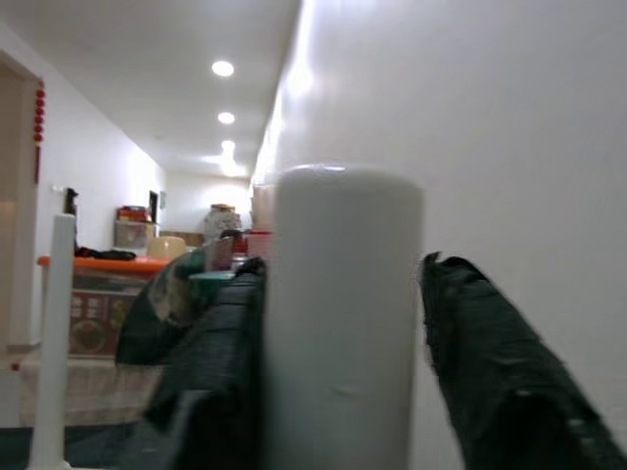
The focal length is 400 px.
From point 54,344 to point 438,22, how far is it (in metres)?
0.67

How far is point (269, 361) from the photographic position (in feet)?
0.25

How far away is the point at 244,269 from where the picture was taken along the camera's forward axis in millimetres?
92

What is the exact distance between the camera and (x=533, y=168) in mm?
317

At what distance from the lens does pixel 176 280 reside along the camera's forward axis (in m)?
1.07

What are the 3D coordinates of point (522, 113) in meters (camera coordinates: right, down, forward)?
(0.176, -0.098, 0.336)

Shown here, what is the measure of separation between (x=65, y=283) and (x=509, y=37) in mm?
624

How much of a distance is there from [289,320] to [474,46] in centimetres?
43.7

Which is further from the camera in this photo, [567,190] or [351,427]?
[567,190]

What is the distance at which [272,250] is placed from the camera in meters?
0.08

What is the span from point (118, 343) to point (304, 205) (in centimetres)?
109.9

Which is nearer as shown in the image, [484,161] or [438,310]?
[438,310]

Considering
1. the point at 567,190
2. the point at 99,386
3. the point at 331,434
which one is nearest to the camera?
the point at 331,434

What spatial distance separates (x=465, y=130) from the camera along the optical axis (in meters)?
0.41

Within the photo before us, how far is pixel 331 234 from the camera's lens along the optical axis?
73 millimetres

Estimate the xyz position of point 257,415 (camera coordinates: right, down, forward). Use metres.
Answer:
(-0.010, 0.033, 0.071)

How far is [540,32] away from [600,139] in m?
0.12

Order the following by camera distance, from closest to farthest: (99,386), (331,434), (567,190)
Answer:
(331,434) < (567,190) < (99,386)

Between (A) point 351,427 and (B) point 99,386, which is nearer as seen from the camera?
(A) point 351,427

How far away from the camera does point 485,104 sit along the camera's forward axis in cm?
38.9

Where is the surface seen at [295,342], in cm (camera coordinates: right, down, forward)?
(-0.4, 2.1, 7.4)

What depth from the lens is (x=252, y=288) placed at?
8.1 centimetres
